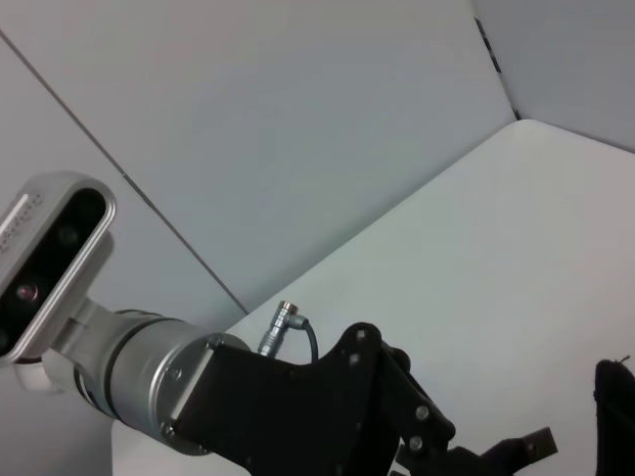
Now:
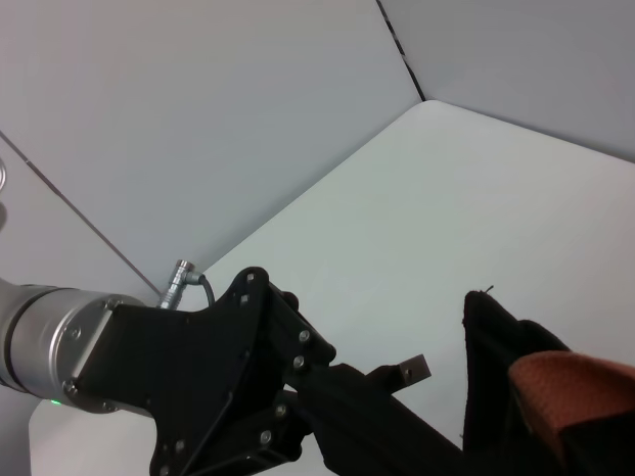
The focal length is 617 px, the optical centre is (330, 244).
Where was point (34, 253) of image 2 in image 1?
[124, 263]
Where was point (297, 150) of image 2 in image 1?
[383, 168]
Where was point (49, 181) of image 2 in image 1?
[142, 194]
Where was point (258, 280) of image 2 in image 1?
[369, 339]
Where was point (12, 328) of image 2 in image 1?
[114, 358]
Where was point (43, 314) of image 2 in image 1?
[145, 349]
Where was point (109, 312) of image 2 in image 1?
[210, 351]
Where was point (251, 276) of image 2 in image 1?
[361, 333]
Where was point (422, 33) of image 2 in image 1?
[523, 50]
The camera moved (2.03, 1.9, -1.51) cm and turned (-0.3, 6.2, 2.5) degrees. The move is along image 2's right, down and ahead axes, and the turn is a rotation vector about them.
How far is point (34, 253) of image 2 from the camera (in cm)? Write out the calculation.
Match in image 1: (124, 263)
Lens distortion: small
Without the rotation = (124, 263) rotated by (0.3, -6.2, -2.5) degrees = (48, 271)
Shift in y = 271 − 253 = 18 px
Pixels from centre = 271 − 244 = 27 px
Depth = (focal length × move down − pixels from centre × move ahead) / shift = (617 × 1.9 − 27 × (-1.51)) / 18 = (1172.3 − (-40.77)) / 18 = 1213.07 / 18 = 67.4 cm
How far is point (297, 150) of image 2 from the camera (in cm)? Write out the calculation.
Match in image 1: (383, 168)
Lens distortion: small
Without the rotation = (383, 168) rotated by (0.3, -6.2, -2.5) degrees = (313, 164)
Shift in x = 313 − 297 = 16 px
Pixels from centre = 313 − 330 = -17 px
Depth = (focal length × move right − pixels from centre × move ahead) / shift = (617 × 2.03 − (-17) × (-1.51)) / 16 = (1252.51 − 25.67) / 16 = 1226.84 / 16 = 76.7 cm
